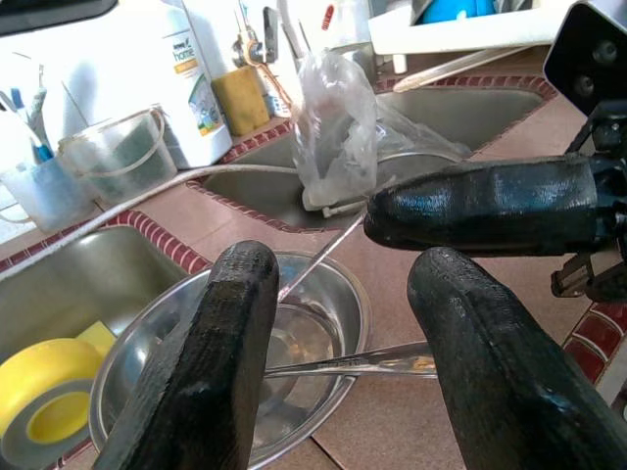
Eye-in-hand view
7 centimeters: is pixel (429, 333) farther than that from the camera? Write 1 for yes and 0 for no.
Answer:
1
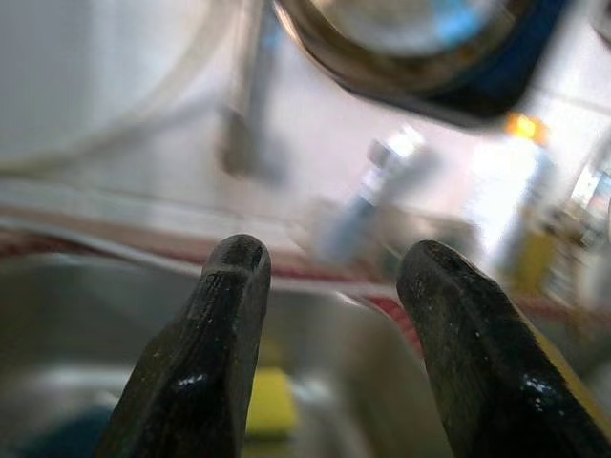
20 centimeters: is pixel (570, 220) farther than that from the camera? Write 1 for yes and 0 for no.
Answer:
1
